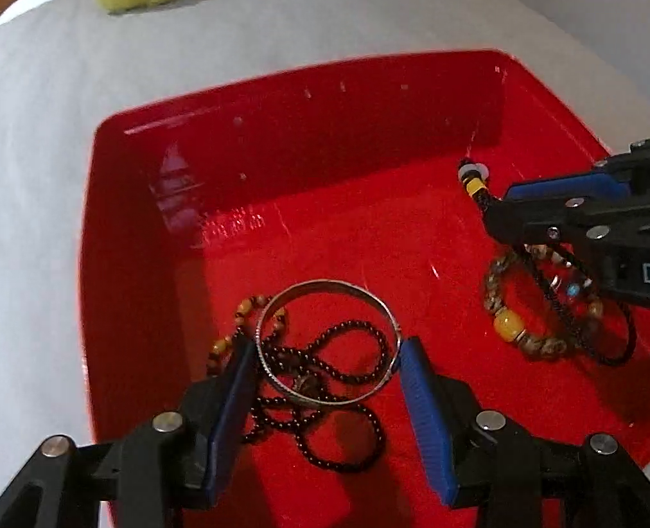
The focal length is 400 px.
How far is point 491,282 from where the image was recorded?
0.627ft

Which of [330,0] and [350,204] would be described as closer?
[350,204]

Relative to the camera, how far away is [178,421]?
3.05 inches

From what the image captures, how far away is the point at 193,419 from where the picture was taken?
0.082 m

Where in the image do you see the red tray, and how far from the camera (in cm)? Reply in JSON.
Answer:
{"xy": [123, 270], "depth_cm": 15.2}

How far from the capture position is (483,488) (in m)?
0.065

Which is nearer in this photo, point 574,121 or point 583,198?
point 583,198

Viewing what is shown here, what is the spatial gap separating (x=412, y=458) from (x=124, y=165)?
196 mm

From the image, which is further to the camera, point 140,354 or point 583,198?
point 140,354

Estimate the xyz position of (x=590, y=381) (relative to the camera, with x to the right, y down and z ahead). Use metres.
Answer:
(0.139, 0.063, 0.167)

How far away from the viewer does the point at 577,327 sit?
0.533 feet

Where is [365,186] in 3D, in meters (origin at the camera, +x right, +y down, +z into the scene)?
(0.025, -0.046, 0.234)

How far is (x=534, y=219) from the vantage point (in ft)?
0.420

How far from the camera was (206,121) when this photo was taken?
193mm

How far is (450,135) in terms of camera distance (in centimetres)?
25.0

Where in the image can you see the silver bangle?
(329, 344)

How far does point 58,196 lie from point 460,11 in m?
0.488

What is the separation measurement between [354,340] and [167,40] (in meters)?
0.364

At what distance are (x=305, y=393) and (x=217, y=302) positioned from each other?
64 mm
